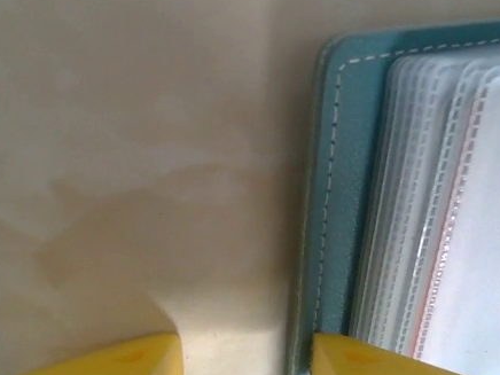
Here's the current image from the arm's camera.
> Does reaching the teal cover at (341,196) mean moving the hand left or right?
right
